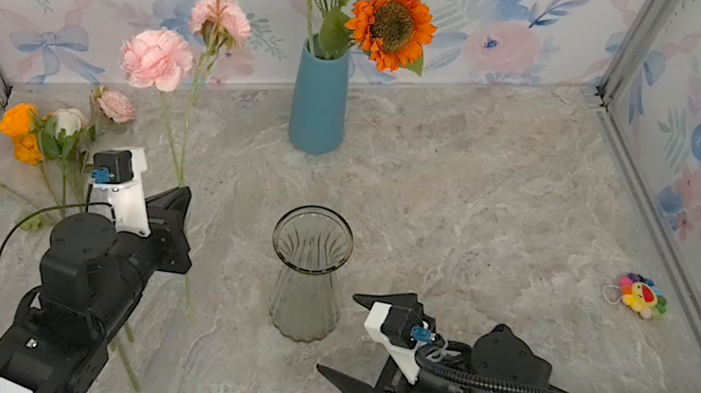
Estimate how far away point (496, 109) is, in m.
1.210
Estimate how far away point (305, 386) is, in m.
0.879
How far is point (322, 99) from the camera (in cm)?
109.0
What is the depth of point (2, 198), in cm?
107.4
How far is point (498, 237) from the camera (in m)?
1.031
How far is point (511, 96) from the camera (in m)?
1.230
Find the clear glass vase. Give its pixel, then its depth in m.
(305, 292), 0.909 m
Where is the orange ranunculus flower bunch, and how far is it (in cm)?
(18, 123), 111.6 cm
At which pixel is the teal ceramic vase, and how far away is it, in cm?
(318, 102), 109.0 cm
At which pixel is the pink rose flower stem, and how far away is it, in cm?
(125, 111), 114.7 cm
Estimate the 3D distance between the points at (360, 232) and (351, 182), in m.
0.104
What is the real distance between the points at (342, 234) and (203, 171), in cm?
38.4
